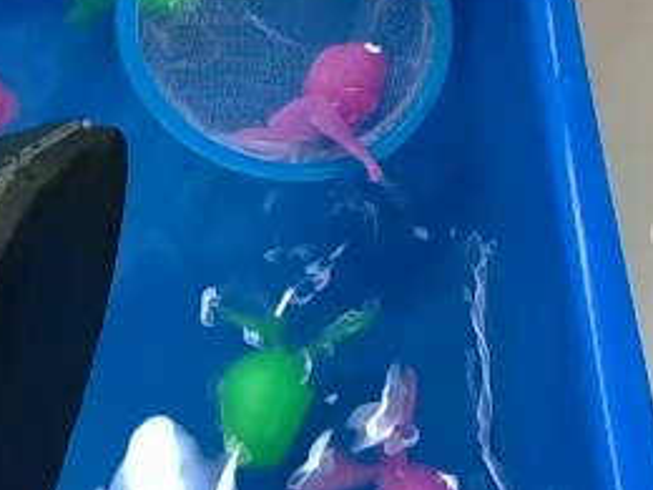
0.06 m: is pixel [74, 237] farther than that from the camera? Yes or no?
yes
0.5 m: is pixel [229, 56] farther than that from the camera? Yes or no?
no
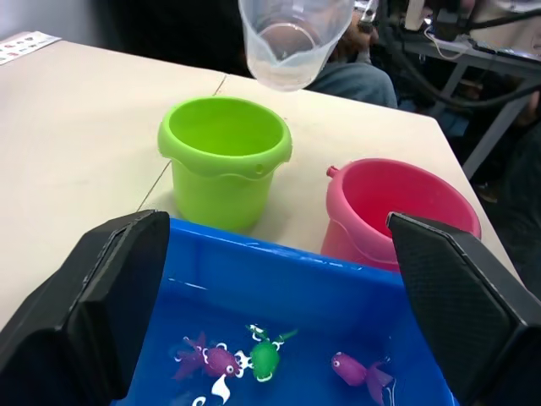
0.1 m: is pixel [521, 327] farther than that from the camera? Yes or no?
no
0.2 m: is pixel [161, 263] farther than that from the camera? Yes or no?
no
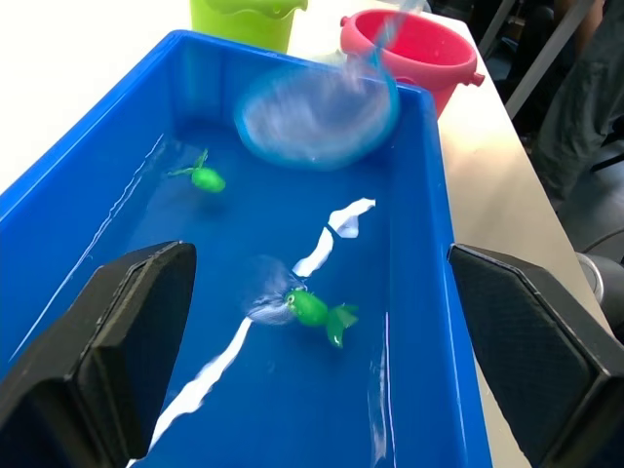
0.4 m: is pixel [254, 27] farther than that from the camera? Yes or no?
no
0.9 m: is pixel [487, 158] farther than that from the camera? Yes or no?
no
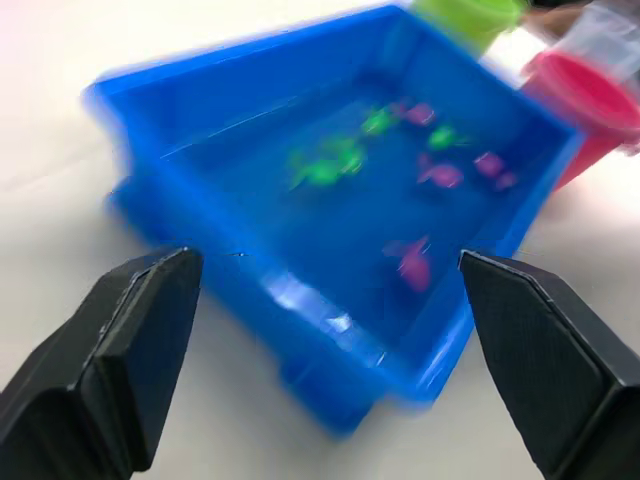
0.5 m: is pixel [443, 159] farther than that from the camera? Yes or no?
no
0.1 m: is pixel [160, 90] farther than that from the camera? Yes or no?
yes
